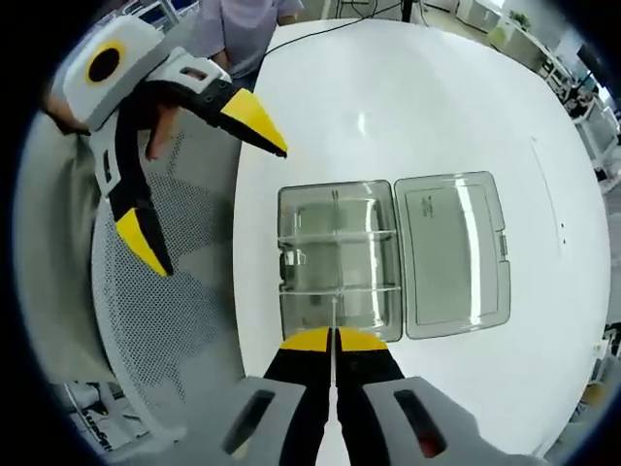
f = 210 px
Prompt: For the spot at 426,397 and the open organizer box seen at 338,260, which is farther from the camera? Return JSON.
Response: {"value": "open organizer box seen at 338,260"}

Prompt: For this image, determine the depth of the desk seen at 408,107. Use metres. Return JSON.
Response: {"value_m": 0.267}

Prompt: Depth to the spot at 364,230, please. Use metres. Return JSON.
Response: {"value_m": 0.238}

